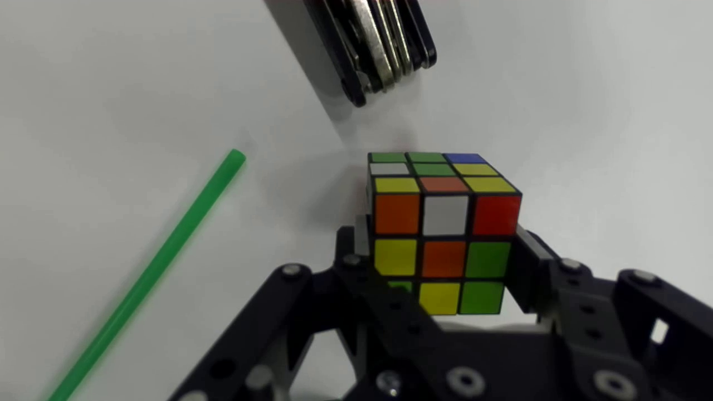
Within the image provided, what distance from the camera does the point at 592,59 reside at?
0.209 meters

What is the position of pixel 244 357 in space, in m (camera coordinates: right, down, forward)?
(-0.023, 0.035, 0.085)

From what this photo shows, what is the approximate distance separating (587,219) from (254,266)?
205 millimetres

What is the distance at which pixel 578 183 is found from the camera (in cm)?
23.0

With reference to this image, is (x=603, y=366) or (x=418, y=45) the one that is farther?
(x=418, y=45)

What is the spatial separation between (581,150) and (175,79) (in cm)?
22.3

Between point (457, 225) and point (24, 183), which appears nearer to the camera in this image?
point (457, 225)

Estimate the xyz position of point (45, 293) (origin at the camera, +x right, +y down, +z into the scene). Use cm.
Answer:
(-15.6, 4.8, 19.5)

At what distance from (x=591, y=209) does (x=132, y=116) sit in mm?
262

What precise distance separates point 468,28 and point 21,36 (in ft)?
0.665

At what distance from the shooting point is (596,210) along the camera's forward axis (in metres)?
0.238

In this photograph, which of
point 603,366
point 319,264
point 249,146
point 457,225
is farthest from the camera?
point 319,264

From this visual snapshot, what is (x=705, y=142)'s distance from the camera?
0.236m

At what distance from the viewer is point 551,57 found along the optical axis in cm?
20.5

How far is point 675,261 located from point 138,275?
338 millimetres

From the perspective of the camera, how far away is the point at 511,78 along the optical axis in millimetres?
204

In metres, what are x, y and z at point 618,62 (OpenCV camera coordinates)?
(0.149, -0.076, 0.212)

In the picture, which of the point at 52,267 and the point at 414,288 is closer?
the point at 414,288

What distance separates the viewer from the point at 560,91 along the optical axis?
0.692 feet

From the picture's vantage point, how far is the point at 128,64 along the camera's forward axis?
0.566ft

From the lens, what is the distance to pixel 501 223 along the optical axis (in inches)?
5.69

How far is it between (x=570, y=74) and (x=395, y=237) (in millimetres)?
148

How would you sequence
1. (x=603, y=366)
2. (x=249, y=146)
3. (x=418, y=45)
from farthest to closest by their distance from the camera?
(x=249, y=146) > (x=418, y=45) > (x=603, y=366)
